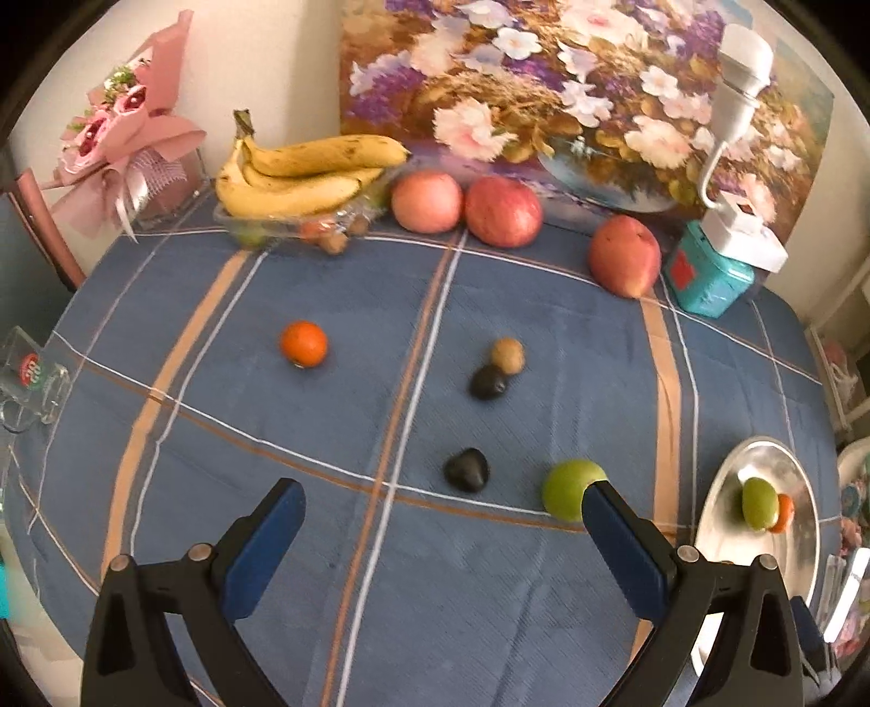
Q1. Scanning the photo from right to left, which object comes up first: the flower painting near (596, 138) or the orange near (303, 340)?
A1. the flower painting

Q2. If I push the flower painting from its left side, will it move away from the centre or toward the centre of the photo?
A2. away from the centre

Q3. To decrease the gap between the orange near (303, 340) and the small dark fruit near (466, 472) by moving only the orange near (303, 340), do I sweep it right or left in the image?
A3. right

